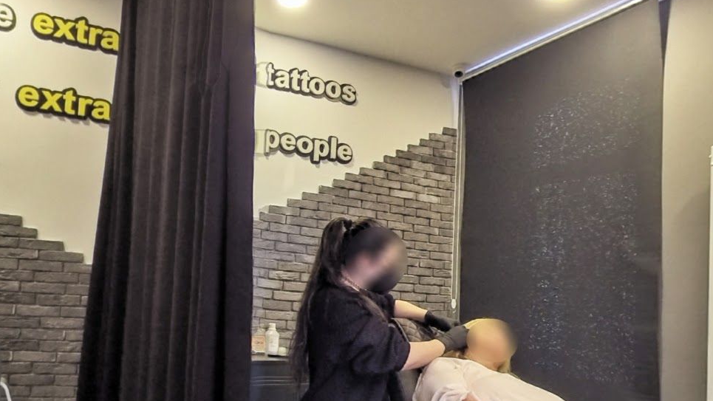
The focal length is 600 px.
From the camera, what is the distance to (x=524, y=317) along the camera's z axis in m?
3.97

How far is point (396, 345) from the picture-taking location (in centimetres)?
188

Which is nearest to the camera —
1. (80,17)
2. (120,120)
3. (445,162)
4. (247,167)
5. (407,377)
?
(247,167)

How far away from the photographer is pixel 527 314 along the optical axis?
3.95 m

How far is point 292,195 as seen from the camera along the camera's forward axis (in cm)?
393

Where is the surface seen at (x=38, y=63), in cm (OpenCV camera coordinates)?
(-174, -75, 313)

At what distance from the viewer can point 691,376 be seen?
124 inches

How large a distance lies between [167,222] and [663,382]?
2700 mm

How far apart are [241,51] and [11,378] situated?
2295mm

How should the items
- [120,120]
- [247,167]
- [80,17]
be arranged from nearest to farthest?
[247,167] → [120,120] → [80,17]

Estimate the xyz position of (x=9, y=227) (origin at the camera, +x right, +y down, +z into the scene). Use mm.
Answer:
(-1826, 139, 2915)

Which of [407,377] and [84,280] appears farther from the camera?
[84,280]

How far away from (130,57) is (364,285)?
1638 mm

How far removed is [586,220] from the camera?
3.71 meters

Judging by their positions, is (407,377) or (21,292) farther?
(21,292)

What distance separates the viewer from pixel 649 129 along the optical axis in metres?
3.52

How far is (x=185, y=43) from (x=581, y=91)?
8.82 feet

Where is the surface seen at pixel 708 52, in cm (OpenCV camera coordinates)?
(170, -71, 337)

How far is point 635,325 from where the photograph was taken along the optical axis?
3390 mm

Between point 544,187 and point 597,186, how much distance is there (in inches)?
13.6

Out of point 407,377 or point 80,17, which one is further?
point 80,17

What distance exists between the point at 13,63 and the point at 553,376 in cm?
356

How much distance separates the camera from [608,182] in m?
3.65
